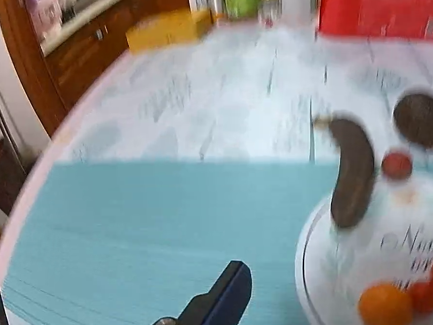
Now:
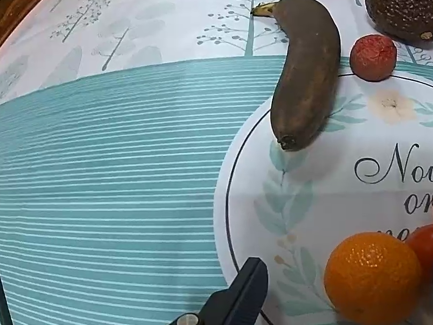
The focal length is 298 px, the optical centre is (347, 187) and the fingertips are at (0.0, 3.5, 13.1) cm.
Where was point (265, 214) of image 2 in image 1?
[326, 268]
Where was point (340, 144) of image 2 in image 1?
[372, 226]
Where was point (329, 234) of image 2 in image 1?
[363, 281]
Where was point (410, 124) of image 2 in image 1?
[420, 211]
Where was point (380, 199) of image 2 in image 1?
[395, 261]
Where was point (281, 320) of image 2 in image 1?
out of view
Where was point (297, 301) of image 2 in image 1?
[342, 318]
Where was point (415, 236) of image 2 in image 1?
[413, 286]
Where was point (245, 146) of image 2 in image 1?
[313, 226]
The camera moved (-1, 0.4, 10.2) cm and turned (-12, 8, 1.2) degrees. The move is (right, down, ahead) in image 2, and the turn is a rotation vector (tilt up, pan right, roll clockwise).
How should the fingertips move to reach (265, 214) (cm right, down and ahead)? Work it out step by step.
Same point in image 1: (326, 268)
Lens distortion: too large to triangulate
Depth ~ 14.0 cm
Right of the camera = (x - centre x) * depth / focal length = (265 - 347) * 14.0 / 298 = -3.9 cm
Down from the camera = (y - centre y) * depth / focal length = (214 - 187) * 14.0 / 298 = 1.3 cm
From the fingertips = (right, down, depth) - fingertips = (-3.9, 1.3, 14.0) - (0.0, 3.5, 13.1) = (-3.9, -2.2, 0.9) cm
If I closed now, would that point be between the fingertips? no
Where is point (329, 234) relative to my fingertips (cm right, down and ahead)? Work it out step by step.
Same point in image 1: (363, 281)
Lens distortion: too large to triangulate
Depth ~ 14.2 cm
Right of the camera = (x - centre x) * depth / focal length = (329 - 347) * 14.2 / 298 = -0.9 cm
Down from the camera = (y - centre y) * depth / focal length = (234 - 187) * 14.2 / 298 = 2.2 cm
From the fingertips = (right, down, depth) - fingertips = (-0.9, 2.2, 14.2) - (0.0, 3.5, 13.1) = (-0.9, -1.3, 1.1) cm
If I closed now, would that point be between the fingertips? maybe
